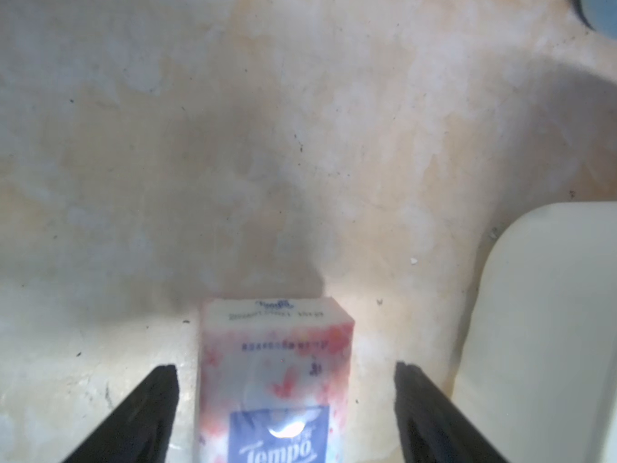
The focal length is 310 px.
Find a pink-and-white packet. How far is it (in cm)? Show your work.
Pixel: (276, 347)
Edge pixels: (199, 386), (347, 391)
Apparent size = √((347 − 199)² + (391 − 386)²) = 148 px
Physical size ≈ 4.7 cm
Distance from the camera = focal length × physical size ÷ apparent size = 310 × 4.7 ÷ 148 = 9.8 cm
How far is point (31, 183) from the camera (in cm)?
10.3
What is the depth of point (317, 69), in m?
0.123
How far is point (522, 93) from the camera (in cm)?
14.8
